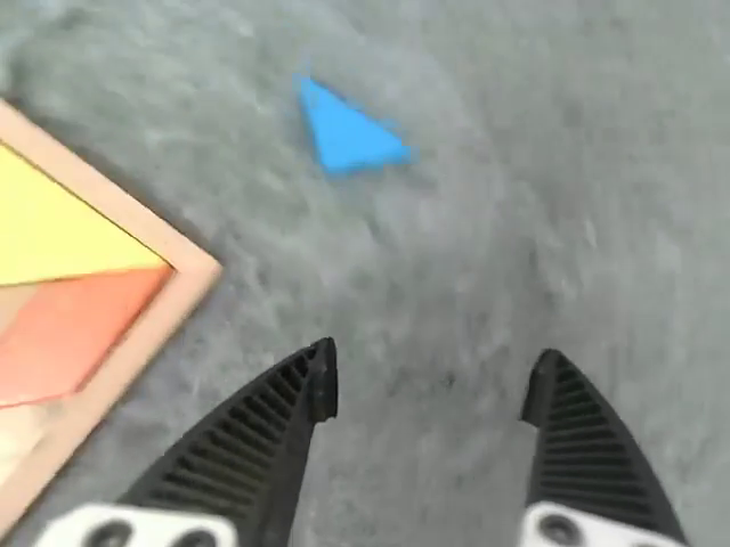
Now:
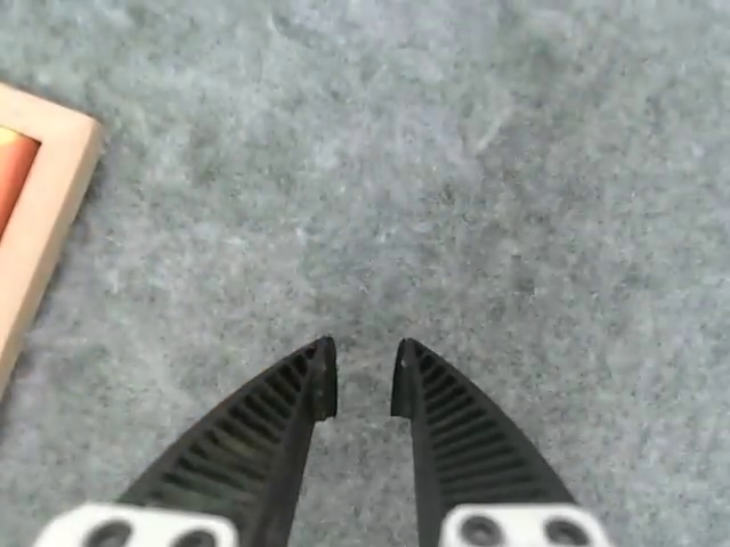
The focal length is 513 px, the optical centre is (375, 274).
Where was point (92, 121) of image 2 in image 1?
[217, 264]
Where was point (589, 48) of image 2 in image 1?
[580, 297]
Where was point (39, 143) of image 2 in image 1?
[174, 268]
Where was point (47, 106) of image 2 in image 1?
[189, 245]
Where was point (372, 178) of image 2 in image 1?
[400, 351]
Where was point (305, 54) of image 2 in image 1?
[379, 248]
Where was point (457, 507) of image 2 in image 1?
on the gripper
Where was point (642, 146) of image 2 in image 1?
[599, 379]
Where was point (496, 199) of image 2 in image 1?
[484, 391]
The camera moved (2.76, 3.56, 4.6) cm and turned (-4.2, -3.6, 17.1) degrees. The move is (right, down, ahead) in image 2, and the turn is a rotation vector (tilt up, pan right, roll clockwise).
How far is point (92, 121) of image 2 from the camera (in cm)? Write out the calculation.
Same point in image 1: (217, 264)
Lens distortion: small
With the camera's turn undone = (217, 264) rotated by (4.2, 3.6, -17.1) degrees = (250, 269)
Shift in x = 250 - 92 = 158 px
Pixels from centre = 250 - 375 = -125 px
Depth = (focal length × move right - pixels from centre × move ahead) / shift = (513 × 2.76 - (-125) × 4.6) / 158 = (1415.88 - (-575)) / 158 = 1990.88 / 158 = 12.6 cm
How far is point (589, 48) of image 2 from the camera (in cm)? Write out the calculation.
Same point in image 1: (580, 297)
Lens distortion: small
With the camera's turn undone = (580, 297) rotated by (4.2, 3.6, -17.1) degrees = (611, 192)
Shift in y = 192 - 48 = 144 px
Pixels from centre = 192 - 274 = -82 px
Depth = (focal length × move down - pixels from centre × move ahead) / shift = (513 × 3.56 - (-82) × 4.6) / 144 = (1826.28 - (-377.2)) / 144 = 2203.48 / 144 = 15.3 cm
